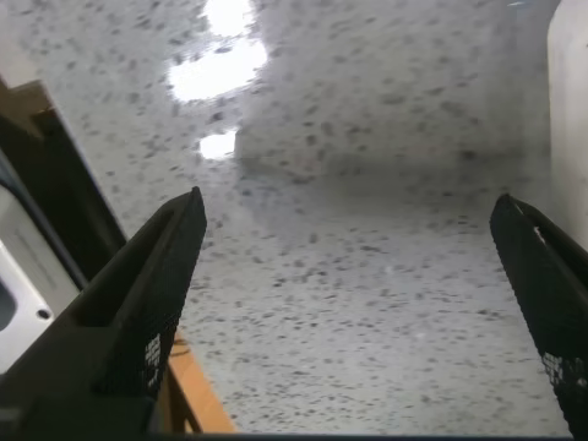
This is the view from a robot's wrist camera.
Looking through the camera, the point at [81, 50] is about 14 cm away.
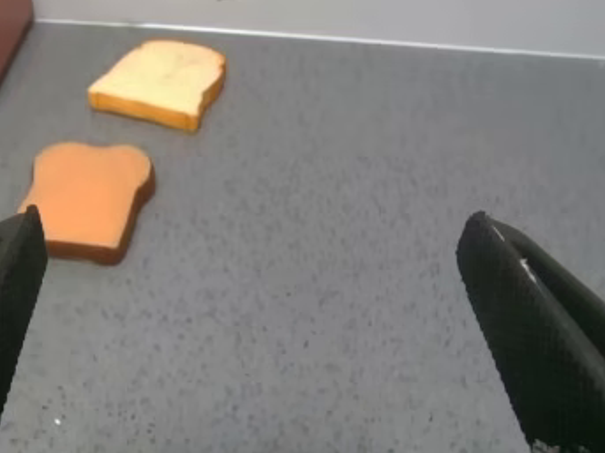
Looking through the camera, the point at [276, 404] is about 33 cm away.
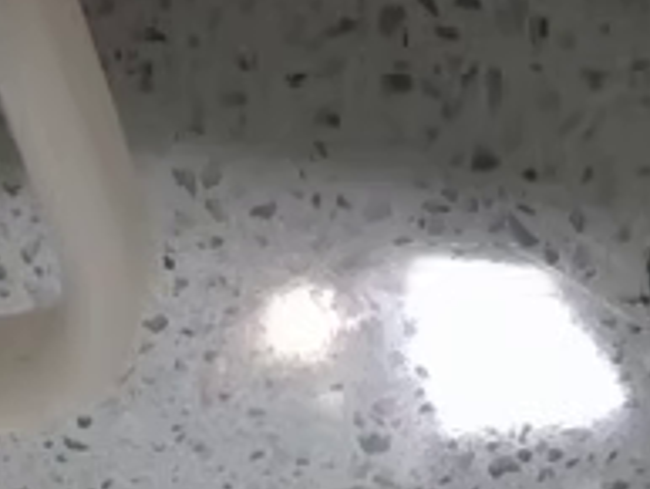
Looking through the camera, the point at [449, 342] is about 16 cm away.
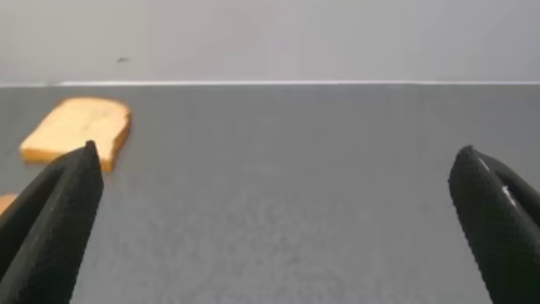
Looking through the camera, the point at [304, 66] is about 78 cm away.
